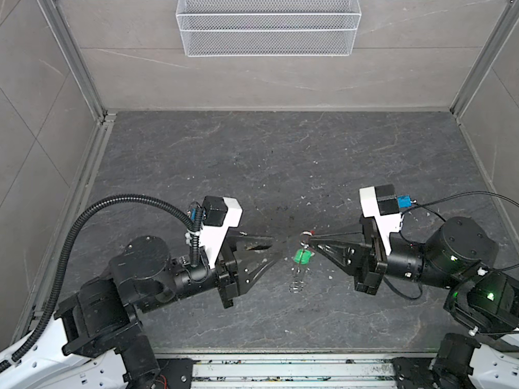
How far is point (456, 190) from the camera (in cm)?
104.3
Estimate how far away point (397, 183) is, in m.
1.056
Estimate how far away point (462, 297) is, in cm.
48.8
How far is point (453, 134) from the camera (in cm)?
117.7
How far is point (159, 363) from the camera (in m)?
0.765
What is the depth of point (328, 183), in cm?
105.6
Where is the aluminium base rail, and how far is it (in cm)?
(309, 380), 76.4 cm
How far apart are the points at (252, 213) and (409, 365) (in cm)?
47.5
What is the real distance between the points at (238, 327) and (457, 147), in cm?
82.4
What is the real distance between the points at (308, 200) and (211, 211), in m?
0.579
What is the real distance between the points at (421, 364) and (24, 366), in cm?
70.9
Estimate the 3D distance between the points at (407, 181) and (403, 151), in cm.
11.0
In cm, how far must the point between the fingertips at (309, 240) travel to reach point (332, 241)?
3.5
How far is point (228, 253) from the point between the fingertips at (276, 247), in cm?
8.8
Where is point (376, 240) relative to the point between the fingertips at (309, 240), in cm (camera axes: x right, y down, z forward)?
9.2, -0.6, -2.1
